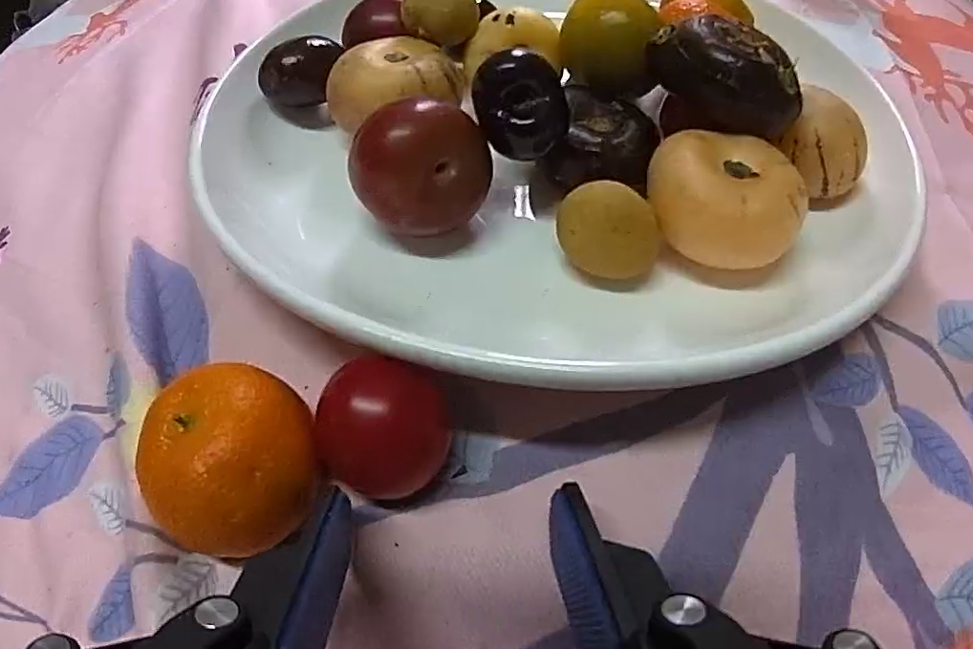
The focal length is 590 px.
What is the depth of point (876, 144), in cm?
15.9
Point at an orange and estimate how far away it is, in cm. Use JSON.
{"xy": [228, 476], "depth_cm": 11.0}
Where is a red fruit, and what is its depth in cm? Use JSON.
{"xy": [382, 415], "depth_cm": 12.0}
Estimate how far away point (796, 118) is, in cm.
14.1
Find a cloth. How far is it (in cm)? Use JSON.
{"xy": [54, 255], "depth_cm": 20.4}
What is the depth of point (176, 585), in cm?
12.0
